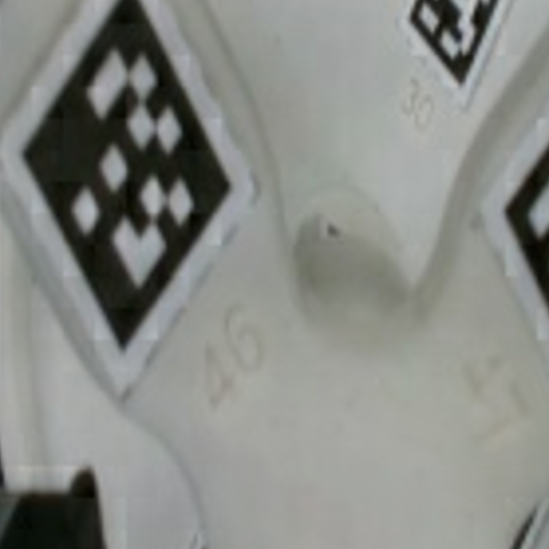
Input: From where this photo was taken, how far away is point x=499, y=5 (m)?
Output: approx. 0.178m
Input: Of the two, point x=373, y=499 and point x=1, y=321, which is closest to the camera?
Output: point x=373, y=499
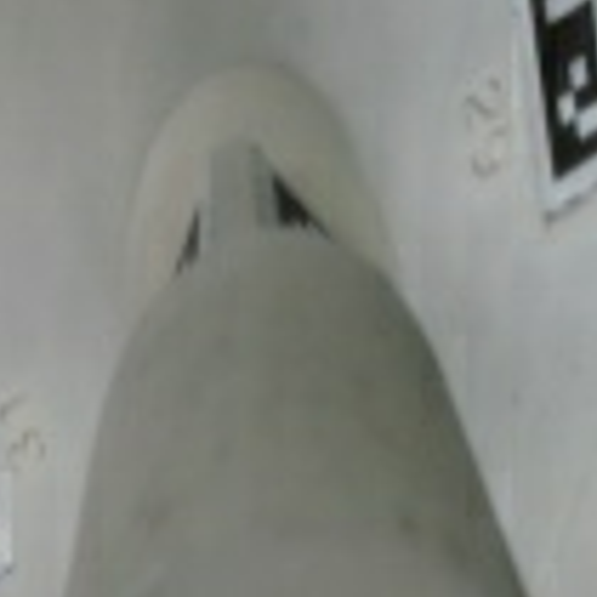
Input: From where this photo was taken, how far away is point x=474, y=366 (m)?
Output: approx. 0.163m
